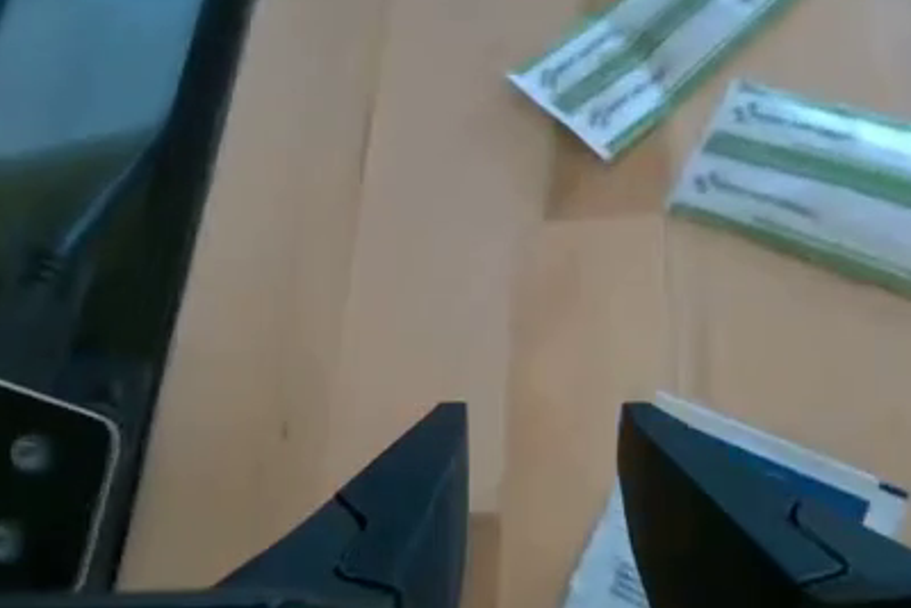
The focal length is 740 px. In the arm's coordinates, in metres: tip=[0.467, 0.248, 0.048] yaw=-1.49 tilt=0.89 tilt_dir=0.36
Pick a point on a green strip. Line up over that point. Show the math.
Green strip: pixel (882, 185)
Spot straight below the gripper: (613, 498)
Error right in the image: about 0.064 m
Error up in the image: about 0.062 m
Image right, in the arm's axes = (cos(yaw), sin(yaw)) = (cos(-1.49), sin(-1.49)) = (0.081, -0.997)
Image up, in the arm's axes = (-sin(yaw), cos(yaw)) = (0.997, 0.081)
Move = error right * image right + error up * image up = 0.064 * (0.081, -0.997) + 0.062 * (0.997, 0.081) = (0.067, -0.059) m
New position = tip + move = (0.467, 0.248) + (0.067, -0.059) = (0.534, 0.189) m
Length of the move = sqrt(0.067^2 + (-0.059)^2) = 0.089 m
Already lined up (within 0.02 m)? 0.089 >= 0.02, so no
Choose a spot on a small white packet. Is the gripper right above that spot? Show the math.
Small white packet: pixel (609, 83)
Spot straight below the gripper: (613, 498)
Error right in the image: about 0.008 m
Error up in the image: about 0.104 m
Image right, in the arm's axes = (cos(yaw), sin(yaw)) = (cos(-1.49), sin(-1.49)) = (0.081, -0.997)
Image up, in the arm's axes = (-sin(yaw), cos(yaw)) = (0.997, 0.081)
Move = error right * image right + error up * image up = 0.008 * (0.081, -0.997) + 0.104 * (0.997, 0.081) = (0.104, 0.000) m
New position = tip + move = (0.467, 0.248) + (0.104, 0.000) = (0.571, 0.248) m
Length of the move = sqrt(0.104^2 + 0.000^2) = 0.104 m
Lined up (within 0.02 m)? 0.104 >= 0.02, so no
